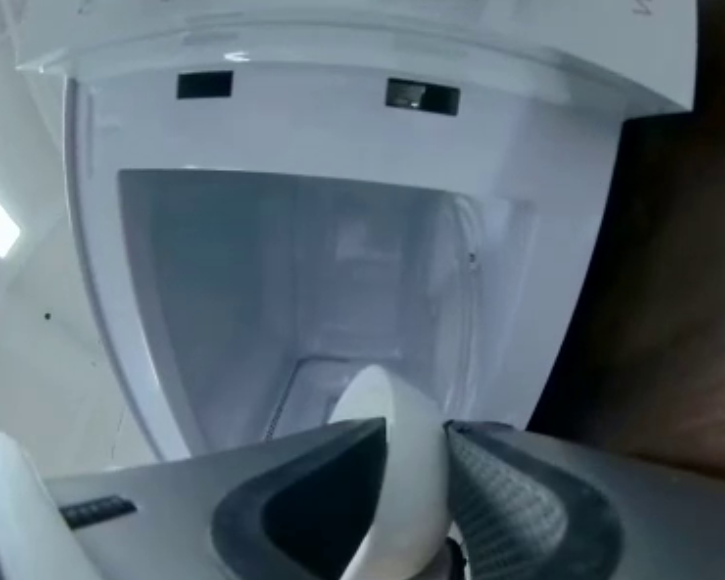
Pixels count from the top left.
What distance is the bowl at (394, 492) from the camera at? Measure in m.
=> 0.094
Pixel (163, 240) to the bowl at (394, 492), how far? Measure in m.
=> 0.158
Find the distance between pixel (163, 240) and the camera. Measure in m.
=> 0.144
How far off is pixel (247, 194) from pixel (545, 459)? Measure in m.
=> 0.260
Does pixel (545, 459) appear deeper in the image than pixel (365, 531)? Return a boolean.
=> false
